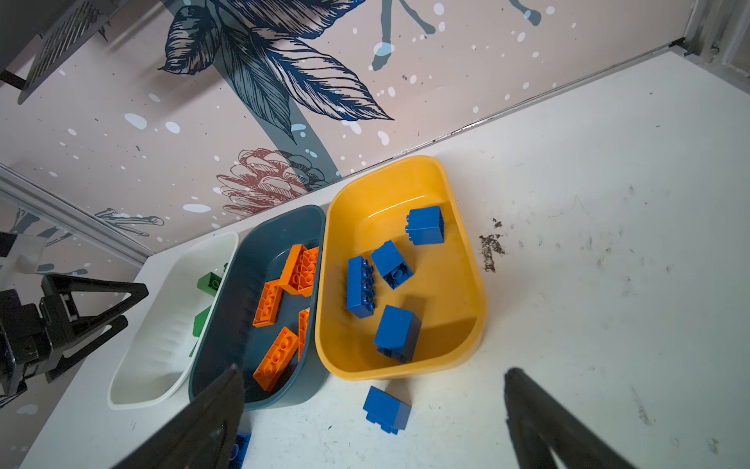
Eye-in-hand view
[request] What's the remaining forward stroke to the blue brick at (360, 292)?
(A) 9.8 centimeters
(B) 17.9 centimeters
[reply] B
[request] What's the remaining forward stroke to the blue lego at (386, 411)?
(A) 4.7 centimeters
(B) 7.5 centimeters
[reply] B
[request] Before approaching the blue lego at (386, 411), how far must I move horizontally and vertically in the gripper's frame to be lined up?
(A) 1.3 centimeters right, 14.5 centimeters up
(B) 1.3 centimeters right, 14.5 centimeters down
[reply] B
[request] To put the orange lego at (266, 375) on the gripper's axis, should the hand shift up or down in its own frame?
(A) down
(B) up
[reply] A
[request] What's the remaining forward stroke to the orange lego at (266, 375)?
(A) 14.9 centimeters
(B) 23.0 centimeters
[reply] A
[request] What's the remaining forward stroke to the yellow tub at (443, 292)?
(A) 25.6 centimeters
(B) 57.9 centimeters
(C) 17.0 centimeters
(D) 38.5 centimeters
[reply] C
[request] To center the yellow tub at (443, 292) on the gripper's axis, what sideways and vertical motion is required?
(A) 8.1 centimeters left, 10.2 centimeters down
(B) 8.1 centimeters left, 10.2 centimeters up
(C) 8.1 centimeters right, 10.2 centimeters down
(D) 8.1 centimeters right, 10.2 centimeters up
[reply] C
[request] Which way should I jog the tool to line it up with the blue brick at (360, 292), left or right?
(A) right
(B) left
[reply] B
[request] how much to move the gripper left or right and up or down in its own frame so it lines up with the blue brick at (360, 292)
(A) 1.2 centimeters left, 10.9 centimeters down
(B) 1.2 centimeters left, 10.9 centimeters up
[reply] A
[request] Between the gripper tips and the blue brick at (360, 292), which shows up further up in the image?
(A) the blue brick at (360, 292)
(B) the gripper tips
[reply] A
